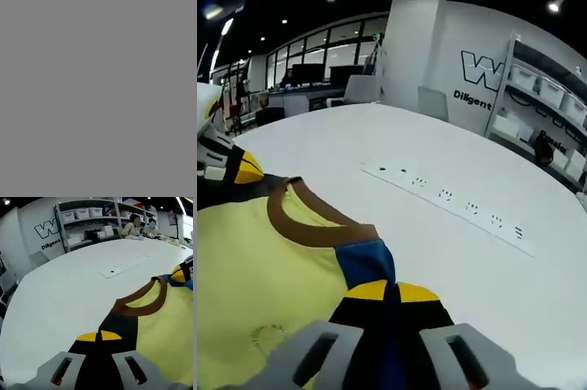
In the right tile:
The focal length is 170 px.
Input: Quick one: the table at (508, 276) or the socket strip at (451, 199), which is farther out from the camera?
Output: The socket strip
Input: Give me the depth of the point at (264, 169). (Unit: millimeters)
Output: 222 mm
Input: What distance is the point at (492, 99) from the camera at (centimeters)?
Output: 169.8 cm
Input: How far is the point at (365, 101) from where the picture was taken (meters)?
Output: 1.815 m
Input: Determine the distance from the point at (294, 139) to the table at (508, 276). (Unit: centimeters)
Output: 44.8 cm
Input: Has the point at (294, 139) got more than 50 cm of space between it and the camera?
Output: No
